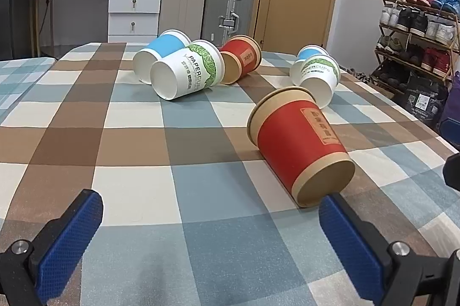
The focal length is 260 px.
Query: What's the real length of the green-print white cup at column 194, row 68, longest dimension, in mm? Roughly is fine. Say it as you would aloud.
Result: One hundred five millimetres.
Query: What's the 3D distance the blue cup at column 171, row 41 to the green-print white cup at column 194, row 68, in mm? Roughly is fine. Say it as you would aloud.
Result: Ninety-six millimetres.
Query: What's the actual width across the green-print white cup at column 194, row 68, in mm? Roughly is fine. Say it as you would aloud.
Result: Sixty-two millimetres.
Query: Which one's further back, the red paper cup at column 288, row 128 or the green-print white cup at column 194, row 68?
Result: The green-print white cup.
